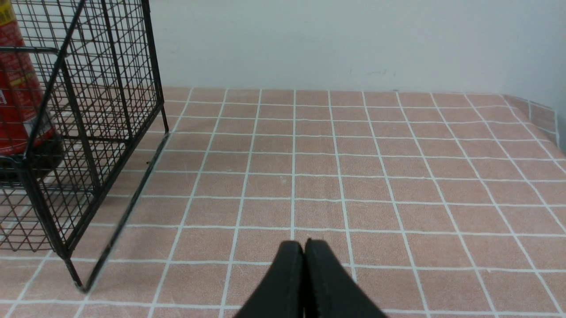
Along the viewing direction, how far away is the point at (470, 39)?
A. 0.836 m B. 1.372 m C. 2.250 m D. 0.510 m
D.
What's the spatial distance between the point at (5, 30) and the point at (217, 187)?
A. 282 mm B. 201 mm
B.
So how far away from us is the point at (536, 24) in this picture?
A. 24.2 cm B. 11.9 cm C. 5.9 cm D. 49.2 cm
D.
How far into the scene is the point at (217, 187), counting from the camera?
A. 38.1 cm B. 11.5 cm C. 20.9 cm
A.
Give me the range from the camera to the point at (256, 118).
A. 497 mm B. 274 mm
A.
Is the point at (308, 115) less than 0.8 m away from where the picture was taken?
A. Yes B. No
A.
